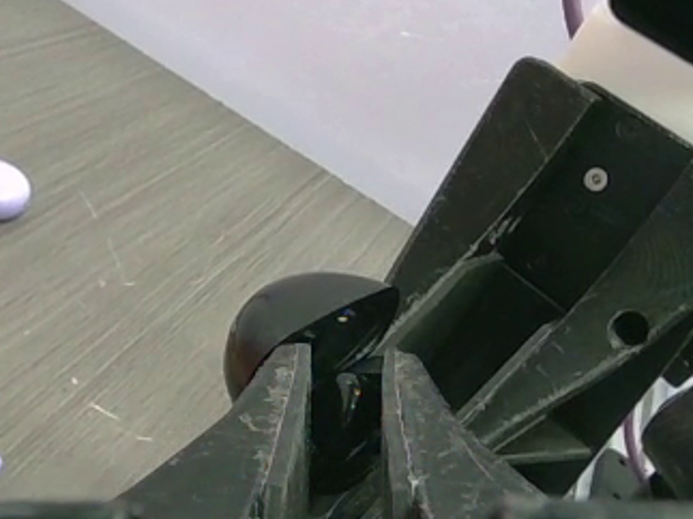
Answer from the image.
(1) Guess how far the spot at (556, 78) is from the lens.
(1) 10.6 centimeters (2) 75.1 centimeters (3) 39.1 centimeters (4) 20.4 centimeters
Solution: 4
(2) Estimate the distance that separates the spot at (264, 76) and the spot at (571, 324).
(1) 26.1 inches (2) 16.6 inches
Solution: 1
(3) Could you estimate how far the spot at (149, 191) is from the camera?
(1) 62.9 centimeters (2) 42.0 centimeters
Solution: 1
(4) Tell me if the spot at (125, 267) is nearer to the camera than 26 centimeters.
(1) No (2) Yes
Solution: 1
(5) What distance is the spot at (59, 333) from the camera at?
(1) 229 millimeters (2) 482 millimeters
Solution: 2
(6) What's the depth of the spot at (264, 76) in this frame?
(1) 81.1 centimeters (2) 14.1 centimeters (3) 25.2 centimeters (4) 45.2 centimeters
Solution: 1
